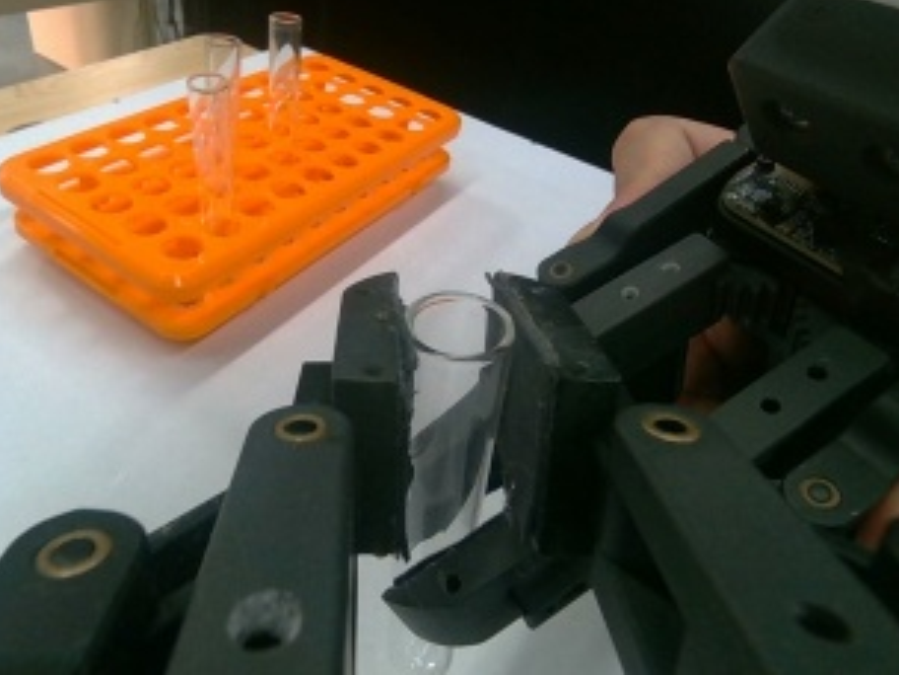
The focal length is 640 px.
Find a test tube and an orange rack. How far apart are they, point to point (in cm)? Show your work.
Test tube: at (462, 330), depth ≈ 10.0 cm
Orange rack: at (102, 190), depth ≈ 29.0 cm
Gap in the image plane ≈ 15.1 cm
Depth gap = 29.0 - 10.0 = 19.0 cm
Straight-line distance = √(gap in the image plane² + depth gap²) = √(15.1² + 19.0²) = 24.3 cm
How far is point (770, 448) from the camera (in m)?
0.102
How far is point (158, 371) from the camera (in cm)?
28.0
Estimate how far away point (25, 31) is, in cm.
210.7
